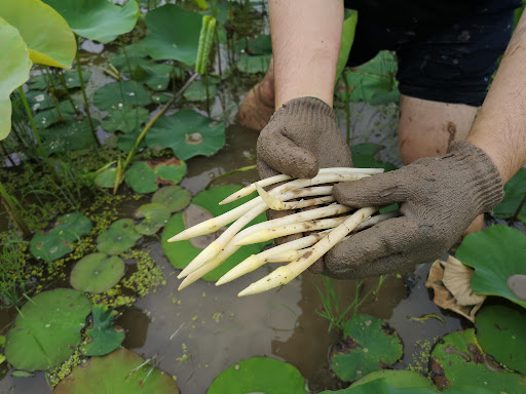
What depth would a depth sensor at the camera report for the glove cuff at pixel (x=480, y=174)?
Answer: around 49.9 cm
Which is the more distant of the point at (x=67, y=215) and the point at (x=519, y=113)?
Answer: the point at (x=67, y=215)
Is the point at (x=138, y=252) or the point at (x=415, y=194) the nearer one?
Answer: the point at (x=415, y=194)
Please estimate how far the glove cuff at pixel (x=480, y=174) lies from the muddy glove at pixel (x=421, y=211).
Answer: around 7.4 cm
